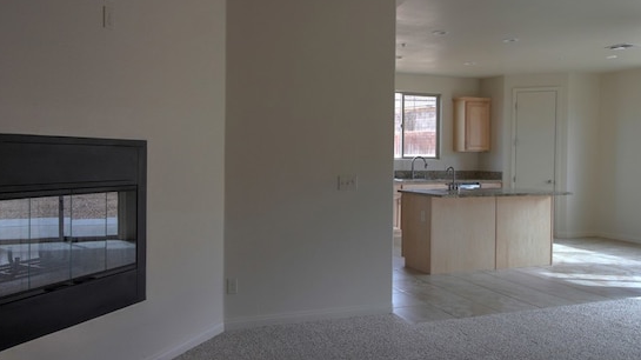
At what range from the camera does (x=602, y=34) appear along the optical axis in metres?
5.86

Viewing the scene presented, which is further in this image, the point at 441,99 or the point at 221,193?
the point at 441,99

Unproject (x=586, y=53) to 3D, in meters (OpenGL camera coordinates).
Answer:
(3.37, 1.60, -6.94)

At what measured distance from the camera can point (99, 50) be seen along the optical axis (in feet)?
8.63

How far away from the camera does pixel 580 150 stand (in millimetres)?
8633

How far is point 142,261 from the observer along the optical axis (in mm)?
2967

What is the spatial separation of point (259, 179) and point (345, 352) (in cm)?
132

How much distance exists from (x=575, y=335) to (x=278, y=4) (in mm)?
3144

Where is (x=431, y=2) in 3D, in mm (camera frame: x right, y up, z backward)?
(934, 1499, -4590)

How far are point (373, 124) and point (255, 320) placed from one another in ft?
5.63

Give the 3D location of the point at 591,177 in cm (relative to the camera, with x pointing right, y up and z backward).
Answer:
(430, 5, -873)

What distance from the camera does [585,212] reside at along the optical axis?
8776mm

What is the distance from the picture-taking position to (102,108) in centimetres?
266

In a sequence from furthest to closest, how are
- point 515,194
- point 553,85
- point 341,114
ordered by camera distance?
point 553,85 → point 515,194 → point 341,114

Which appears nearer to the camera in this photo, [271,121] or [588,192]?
[271,121]

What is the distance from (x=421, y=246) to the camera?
19.7ft

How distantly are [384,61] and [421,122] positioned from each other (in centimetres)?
492

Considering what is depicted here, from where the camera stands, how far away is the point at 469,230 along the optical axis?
5992 mm

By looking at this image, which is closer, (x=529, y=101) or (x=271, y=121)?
(x=271, y=121)

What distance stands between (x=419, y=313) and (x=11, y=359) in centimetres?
299

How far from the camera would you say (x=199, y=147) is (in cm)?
345

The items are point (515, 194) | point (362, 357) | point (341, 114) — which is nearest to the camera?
point (362, 357)

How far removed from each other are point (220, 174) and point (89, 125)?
3.95 feet
